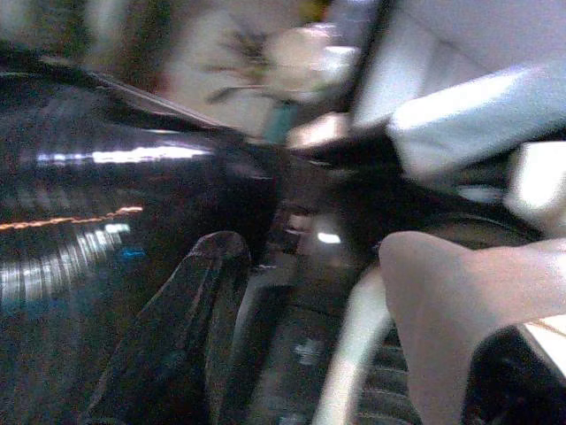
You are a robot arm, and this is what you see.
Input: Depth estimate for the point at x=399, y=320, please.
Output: Depth: 3.6 inches.
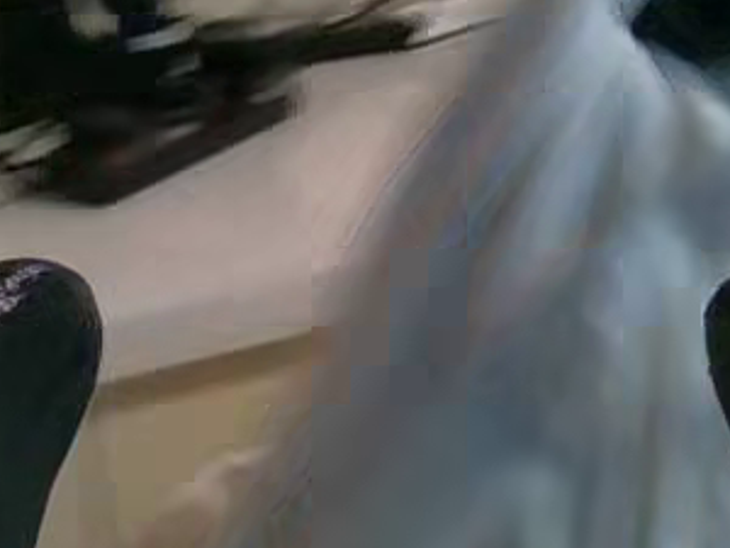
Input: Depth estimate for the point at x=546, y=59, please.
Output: Depth: 7.7 inches.
